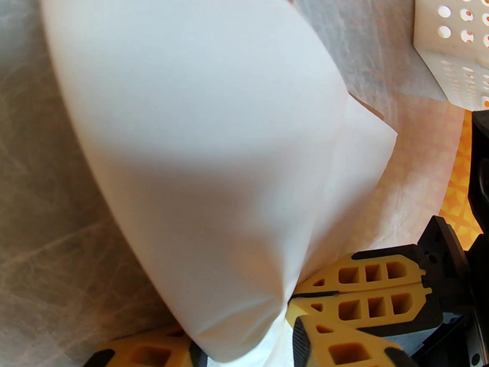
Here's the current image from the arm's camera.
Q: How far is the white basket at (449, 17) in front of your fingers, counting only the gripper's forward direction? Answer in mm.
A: about 69 millimetres
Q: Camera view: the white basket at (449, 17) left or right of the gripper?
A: right
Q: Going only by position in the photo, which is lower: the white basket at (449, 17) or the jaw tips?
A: the jaw tips
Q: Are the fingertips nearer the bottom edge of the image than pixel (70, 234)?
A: yes
